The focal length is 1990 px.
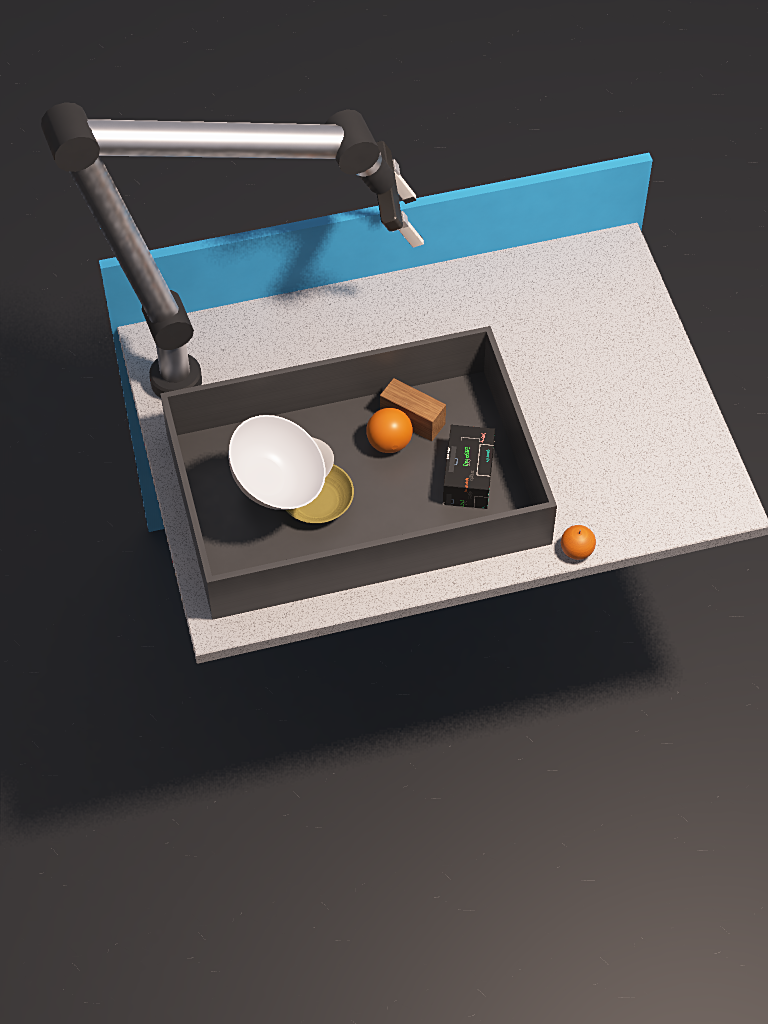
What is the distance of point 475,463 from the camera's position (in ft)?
11.38

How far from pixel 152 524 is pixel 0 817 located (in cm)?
72.1

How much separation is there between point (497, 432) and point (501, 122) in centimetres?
162.0

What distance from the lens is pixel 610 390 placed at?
363.4 centimetres

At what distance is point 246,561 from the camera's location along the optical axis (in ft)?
11.25

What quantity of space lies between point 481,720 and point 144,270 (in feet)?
4.09

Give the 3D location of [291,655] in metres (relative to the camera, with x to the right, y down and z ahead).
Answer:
(-0.191, 0.297, 4.128)

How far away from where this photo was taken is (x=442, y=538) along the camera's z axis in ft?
10.96

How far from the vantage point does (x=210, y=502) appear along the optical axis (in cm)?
349.5

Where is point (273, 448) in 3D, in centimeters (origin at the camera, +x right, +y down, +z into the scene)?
(-19.0, -10.9, 343.4)

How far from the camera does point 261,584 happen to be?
331.5 cm

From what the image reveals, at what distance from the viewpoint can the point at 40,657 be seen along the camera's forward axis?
4.13m

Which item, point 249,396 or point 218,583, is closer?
point 218,583

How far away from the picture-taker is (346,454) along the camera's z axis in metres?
3.55

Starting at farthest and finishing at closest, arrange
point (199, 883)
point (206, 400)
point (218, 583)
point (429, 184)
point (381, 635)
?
point (429, 184) > point (381, 635) > point (199, 883) > point (206, 400) > point (218, 583)

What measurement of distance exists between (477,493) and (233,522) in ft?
1.40

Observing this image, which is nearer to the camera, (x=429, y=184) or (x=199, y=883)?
(x=199, y=883)

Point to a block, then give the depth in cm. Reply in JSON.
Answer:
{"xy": [415, 408], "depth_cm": 353.3}
